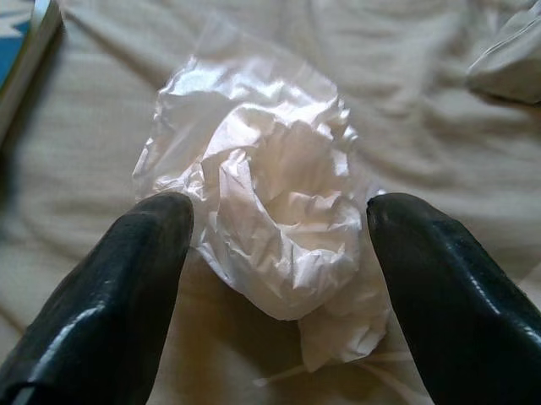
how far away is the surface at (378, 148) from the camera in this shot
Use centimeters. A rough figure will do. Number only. 14
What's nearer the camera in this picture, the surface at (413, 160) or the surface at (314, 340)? surface at (314, 340)
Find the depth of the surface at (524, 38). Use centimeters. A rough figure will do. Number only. 15
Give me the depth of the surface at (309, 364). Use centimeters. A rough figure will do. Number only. 10
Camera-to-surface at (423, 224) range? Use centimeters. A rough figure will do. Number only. 7
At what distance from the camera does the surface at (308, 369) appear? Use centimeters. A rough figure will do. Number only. 10
